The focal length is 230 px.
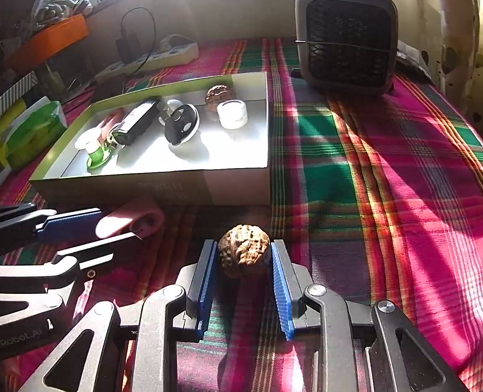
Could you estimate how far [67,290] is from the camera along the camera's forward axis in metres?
0.073

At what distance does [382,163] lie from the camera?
0.165 metres

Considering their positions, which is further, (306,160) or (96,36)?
(96,36)

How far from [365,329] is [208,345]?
81 millimetres

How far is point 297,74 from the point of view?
28.0 cm

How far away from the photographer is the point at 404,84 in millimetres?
258

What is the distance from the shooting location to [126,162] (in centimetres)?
20.9

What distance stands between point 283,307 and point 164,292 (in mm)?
45

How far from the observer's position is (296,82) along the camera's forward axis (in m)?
0.268

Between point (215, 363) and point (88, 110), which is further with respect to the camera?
point (88, 110)

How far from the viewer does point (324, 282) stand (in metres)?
0.118

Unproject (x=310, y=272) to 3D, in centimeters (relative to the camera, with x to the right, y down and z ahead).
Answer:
(4.0, 4.4, 12.4)

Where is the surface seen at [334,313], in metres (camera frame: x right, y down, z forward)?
(0.031, 0.039, 0.066)

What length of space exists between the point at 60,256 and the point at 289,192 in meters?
0.148

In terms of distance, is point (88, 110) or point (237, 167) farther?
point (88, 110)

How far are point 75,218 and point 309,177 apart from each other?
16.8 cm

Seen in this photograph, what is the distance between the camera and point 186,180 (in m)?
0.140

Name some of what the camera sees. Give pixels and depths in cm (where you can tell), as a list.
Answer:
- green tissue pack [36, 132]
- walnut [244, 255]: 10.7 cm
- open box [153, 184]: 14.6 cm
